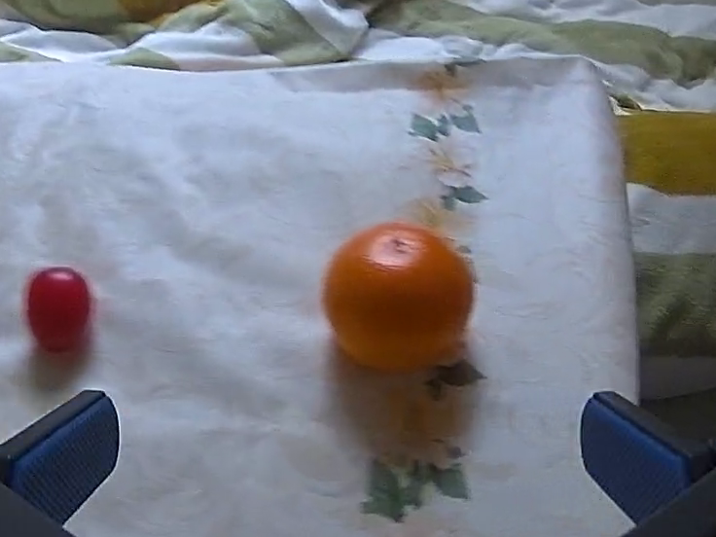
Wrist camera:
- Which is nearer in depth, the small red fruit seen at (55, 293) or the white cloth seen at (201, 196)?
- The small red fruit is closest.
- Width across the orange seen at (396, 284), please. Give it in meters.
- Just about 0.054 meters.
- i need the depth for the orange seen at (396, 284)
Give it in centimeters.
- It's about 25.1 centimeters away.
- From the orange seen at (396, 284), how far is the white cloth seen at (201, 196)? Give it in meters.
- 0.120 meters or so.
